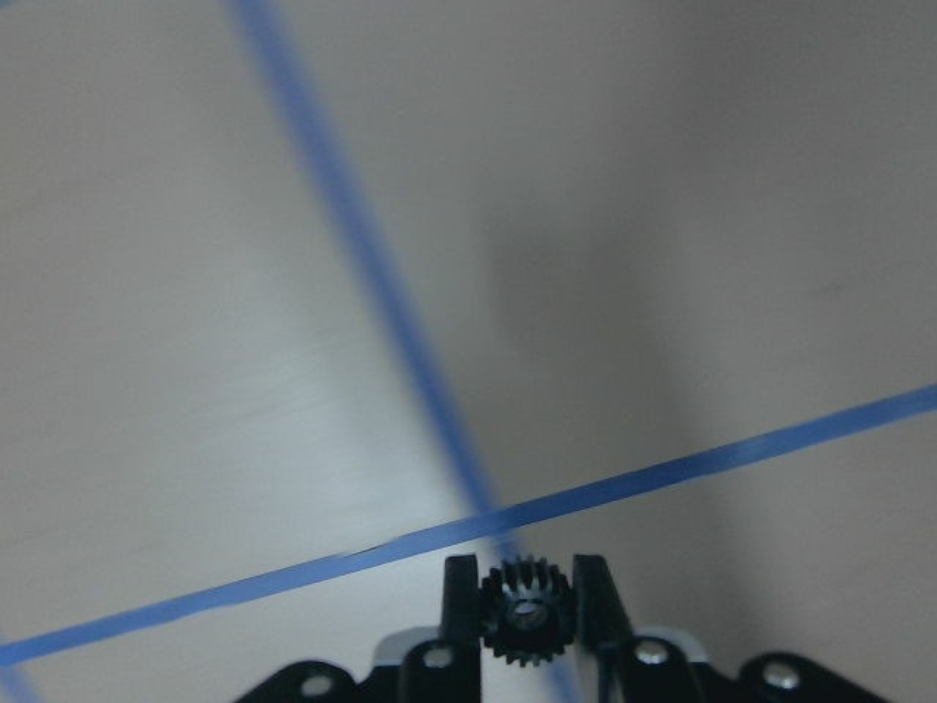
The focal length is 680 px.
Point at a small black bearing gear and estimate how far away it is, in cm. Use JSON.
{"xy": [529, 611], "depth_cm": 13.6}
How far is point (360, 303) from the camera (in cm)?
26.4
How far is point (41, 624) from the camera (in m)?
0.31
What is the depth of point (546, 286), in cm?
25.8
